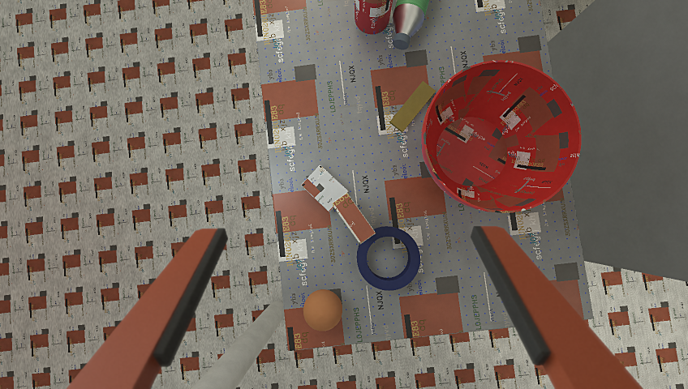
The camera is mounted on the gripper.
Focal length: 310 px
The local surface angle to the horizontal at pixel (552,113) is 77°.
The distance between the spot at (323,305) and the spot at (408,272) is 16 cm.
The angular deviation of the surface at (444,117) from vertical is 35°.
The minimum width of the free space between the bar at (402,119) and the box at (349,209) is 16 cm.
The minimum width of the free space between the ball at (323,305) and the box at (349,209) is 10 cm.
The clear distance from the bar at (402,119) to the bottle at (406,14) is 6 cm.
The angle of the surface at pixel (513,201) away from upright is 18°.
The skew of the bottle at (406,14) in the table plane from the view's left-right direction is 74°.
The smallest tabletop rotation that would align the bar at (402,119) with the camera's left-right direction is 51°.
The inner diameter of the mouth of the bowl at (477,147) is 22 cm.
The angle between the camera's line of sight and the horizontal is 86°.
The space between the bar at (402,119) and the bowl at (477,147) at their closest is 4 cm.
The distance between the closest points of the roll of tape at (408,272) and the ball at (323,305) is 5 cm.
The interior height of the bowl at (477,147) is 11 cm.
